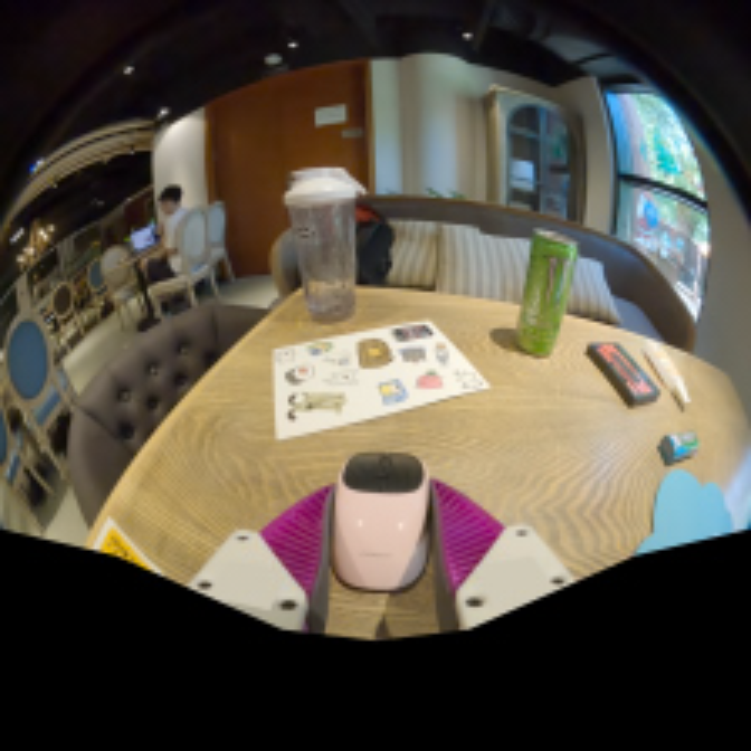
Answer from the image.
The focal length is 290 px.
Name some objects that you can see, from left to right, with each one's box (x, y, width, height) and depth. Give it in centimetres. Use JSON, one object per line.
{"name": "white sticker sheet", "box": [272, 322, 217, 117], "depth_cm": 30.6}
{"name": "clear plastic cup", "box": [285, 168, 80, 154], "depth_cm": 30.4}
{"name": "black backpack", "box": [355, 221, 37, 64], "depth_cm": 115.3}
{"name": "striped cushion", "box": [386, 221, 53, 67], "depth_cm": 117.4}
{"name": "striped cushion", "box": [436, 225, 184, 100], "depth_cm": 99.5}
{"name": "green beverage can", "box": [516, 231, 61, 128], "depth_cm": 25.6}

